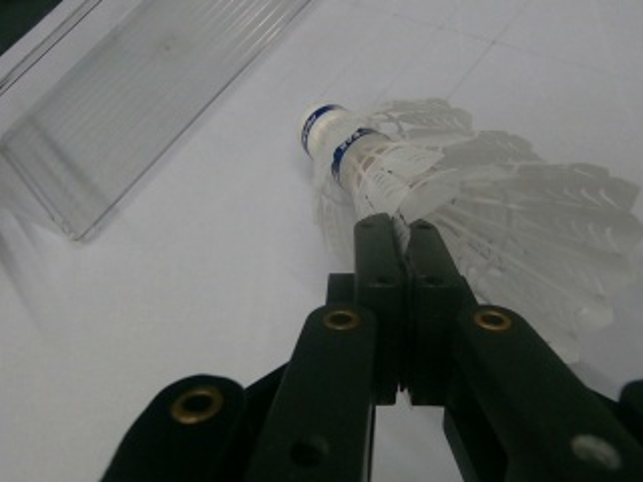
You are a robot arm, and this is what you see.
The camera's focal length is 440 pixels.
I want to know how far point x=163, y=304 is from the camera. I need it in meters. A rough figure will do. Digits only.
0.20
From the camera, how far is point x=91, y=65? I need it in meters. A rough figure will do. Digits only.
0.33
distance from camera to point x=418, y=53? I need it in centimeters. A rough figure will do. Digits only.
21
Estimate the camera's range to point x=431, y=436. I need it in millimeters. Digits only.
134
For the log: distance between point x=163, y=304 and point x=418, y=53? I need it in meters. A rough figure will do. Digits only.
0.17
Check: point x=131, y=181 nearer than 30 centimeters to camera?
yes
